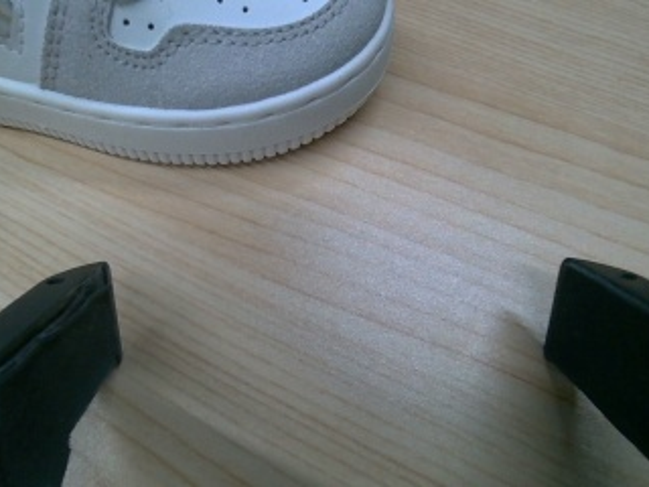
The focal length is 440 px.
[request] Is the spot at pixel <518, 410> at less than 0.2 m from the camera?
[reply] yes
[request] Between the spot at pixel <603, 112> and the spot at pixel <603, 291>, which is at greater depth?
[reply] Farther: the spot at pixel <603, 112>
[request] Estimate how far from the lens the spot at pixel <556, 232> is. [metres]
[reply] Roughly 0.115 m from the viewpoint.
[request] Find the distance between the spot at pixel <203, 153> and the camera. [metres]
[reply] Depth: 0.111 m.
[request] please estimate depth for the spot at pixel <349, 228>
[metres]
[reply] I'd say 0.112 m.
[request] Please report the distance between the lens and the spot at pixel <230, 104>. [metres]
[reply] Somewhere near 0.102 m.
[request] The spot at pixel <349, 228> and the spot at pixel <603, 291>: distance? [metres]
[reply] I get 0.056 m.
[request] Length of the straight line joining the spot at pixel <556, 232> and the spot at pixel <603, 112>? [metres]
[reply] The distance is about 0.048 m.
